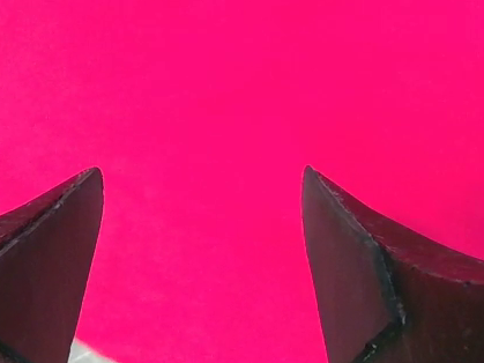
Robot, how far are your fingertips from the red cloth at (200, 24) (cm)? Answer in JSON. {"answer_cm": 13.8}
